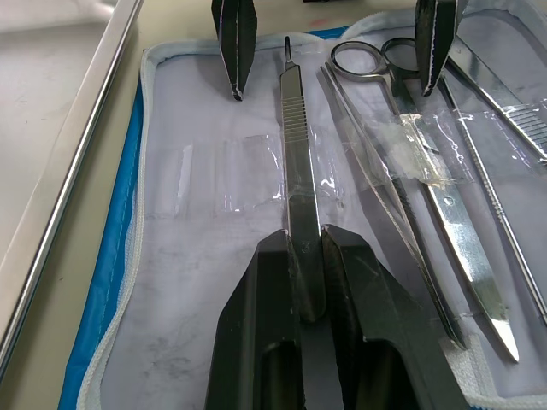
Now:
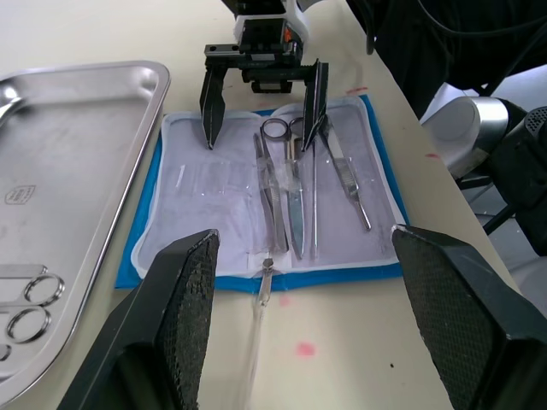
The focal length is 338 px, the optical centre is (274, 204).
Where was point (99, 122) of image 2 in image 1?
[27, 69]
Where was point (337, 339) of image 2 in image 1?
out of view
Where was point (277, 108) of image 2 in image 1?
[349, 24]
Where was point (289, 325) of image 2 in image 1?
out of view
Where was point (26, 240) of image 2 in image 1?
out of view
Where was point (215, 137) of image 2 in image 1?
[245, 79]
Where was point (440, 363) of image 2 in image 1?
on the gripper
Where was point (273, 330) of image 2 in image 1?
out of view
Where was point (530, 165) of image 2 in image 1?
out of view
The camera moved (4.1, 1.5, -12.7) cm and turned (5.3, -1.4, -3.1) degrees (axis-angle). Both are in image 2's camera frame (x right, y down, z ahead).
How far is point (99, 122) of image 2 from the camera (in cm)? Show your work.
In image 1: (27, 69)
Lens distortion: small
Without the rotation = (27, 69) rotated by (-5.3, 1.4, 3.1) degrees = (54, 94)
Disparity in x = 54 - 99 = -45 px
Pixels from centre = 54 - 274 = -220 px
Depth = (focal length * move right - pixels from centre * move ahead) / disparity = (338 * 4.1 - (-220) * (-12.7)) / (-45) = (1385.8 - 2794) / (-45) = -1408.2 / (-45) = 31.3 cm
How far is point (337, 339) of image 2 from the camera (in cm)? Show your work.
In image 1: out of view, so can't triangulate
Depth ~ 17.6 cm
